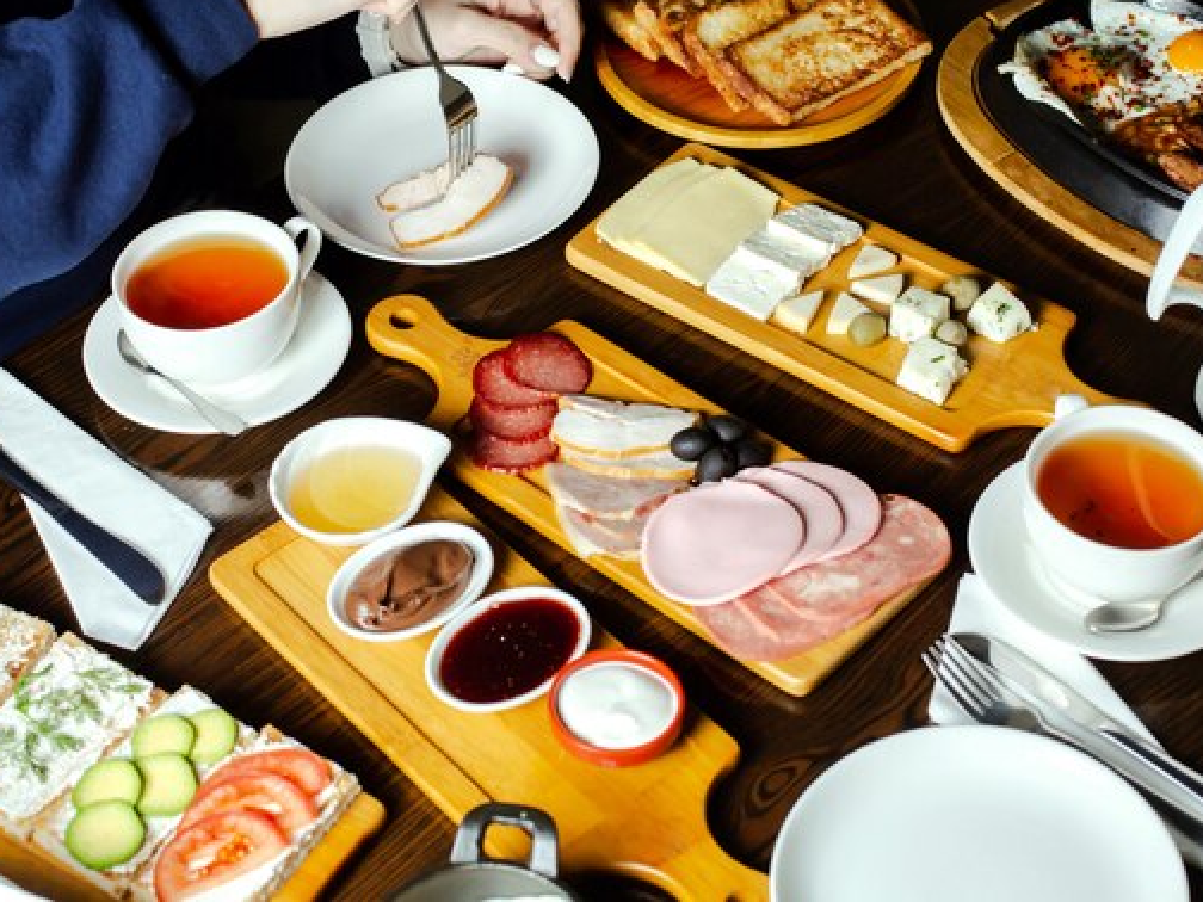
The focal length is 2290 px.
The silver fork at x=1142, y=776 lies at roughly 1.07 metres from the camera.
The depth of the white plate at x=421, y=141 exceeds that of the wooden serving tray at x=528, y=492 by 0.27 metres.
From the viewpoint of this photo, the white saucer at x=1068, y=612 is 1.13 metres away.
The estimated depth of the table knife at x=1125, y=745 from the camera is 1.08 metres.
From where the picture was taken, point x=805, y=344 is about 1.30 metres away.
Comparing point x=301, y=676 with point x=547, y=139, the nearer to the camera is point x=301, y=676.
In camera coordinates, point x=858, y=380 has a depth of 1.27 metres.
